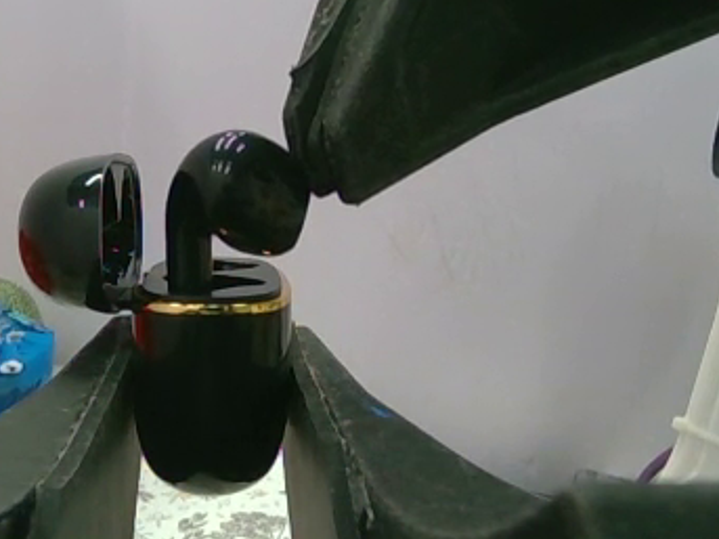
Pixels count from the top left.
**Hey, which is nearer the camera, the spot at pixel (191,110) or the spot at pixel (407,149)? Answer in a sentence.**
The spot at pixel (407,149) is closer.

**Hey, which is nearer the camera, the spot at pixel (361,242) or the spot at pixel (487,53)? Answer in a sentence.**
The spot at pixel (487,53) is closer.

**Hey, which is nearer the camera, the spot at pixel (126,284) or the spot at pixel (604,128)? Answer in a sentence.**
The spot at pixel (126,284) is closer.

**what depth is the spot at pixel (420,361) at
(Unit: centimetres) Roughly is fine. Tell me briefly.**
Estimated at 84 cm.

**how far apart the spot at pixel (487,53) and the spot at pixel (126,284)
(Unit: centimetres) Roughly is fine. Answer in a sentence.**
That's roughly 6 cm.

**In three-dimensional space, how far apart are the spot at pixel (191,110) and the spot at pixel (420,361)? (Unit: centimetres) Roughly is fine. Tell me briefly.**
34 cm or so.

